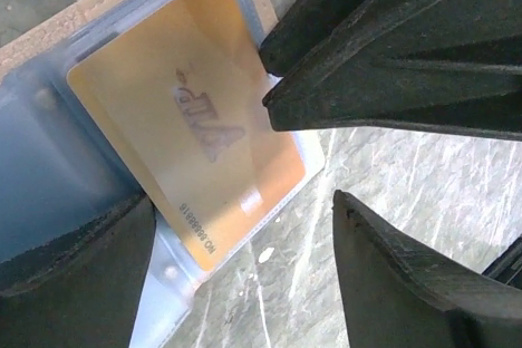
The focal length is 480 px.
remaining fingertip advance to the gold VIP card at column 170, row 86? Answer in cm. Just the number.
2.0
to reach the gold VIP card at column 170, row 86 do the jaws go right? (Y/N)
N
